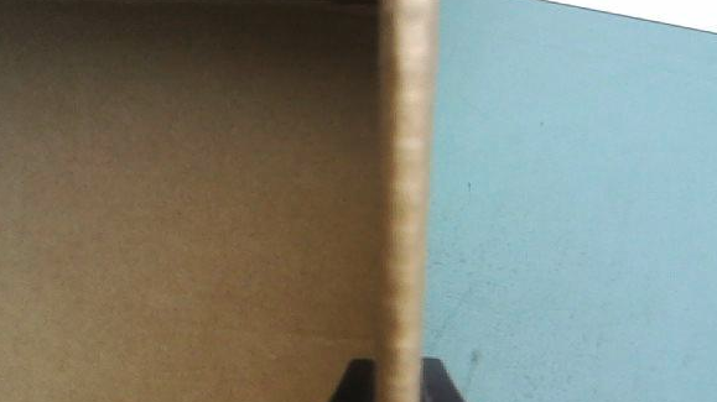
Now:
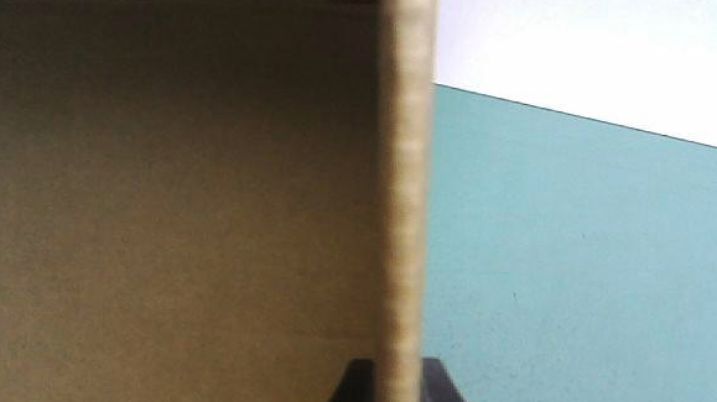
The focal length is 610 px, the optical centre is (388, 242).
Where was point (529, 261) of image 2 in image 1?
[485, 148]
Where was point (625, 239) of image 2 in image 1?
[584, 122]
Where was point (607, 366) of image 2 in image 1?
[556, 247]
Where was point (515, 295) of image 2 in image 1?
[469, 182]
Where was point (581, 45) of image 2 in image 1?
out of view
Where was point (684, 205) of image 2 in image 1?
[647, 86]
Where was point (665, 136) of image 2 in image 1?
[633, 14]
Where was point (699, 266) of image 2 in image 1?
[657, 146]
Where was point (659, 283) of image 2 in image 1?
[615, 165]
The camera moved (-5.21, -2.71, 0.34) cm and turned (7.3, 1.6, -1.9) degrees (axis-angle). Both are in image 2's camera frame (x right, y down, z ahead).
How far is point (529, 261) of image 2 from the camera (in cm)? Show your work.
Same point in image 1: (485, 148)
Lens distortion: small
With the camera's turn undone = (485, 148) rotated by (-7.3, -1.6, 1.9) degrees = (468, 230)
Parallax in x = 468 − 529 = -61 px
Pixels from centre = 468 − 388 = 80 px
Depth = (focal length × move right − pixels from centre × move ahead) ÷ parallax = (610 × (-5.21) − 80 × 0.34) ÷ (-61) = (-3178.1 − 27.2) ÷ (-61) = -3205.3 ÷ (-61) = 52.5 cm
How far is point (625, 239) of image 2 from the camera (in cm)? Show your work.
Same point in image 1: (584, 122)
Lens distortion: small
With the camera's turn undone = (584, 122) rotated by (-7.3, -1.6, 1.9) degrees = (565, 208)
Parallax in x = 565 − 625 = -60 px
Pixels from centre = 565 − 388 = 177 px
Depth = (focal length × move right − pixels from centre × move ahead) ÷ parallax = (610 × (-5.21) − 177 × 0.34) ÷ (-60) = (-3178.1 − 60.18) ÷ (-60) = -3238.28 ÷ (-60) = 54.0 cm
